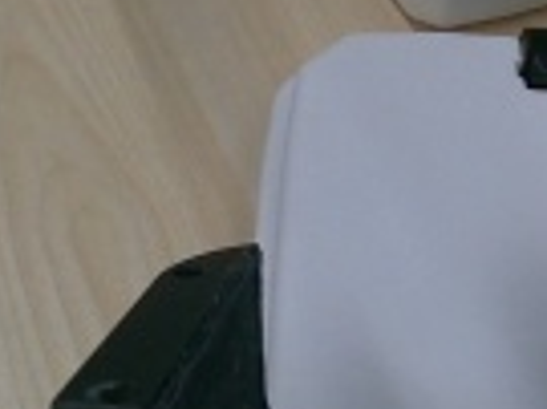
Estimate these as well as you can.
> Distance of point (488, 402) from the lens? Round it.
6 in
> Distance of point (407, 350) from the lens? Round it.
6 in
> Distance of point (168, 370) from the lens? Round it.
3 in
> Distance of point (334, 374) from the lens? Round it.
6 in
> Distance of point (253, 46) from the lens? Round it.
9 in
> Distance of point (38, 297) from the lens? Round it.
8 in
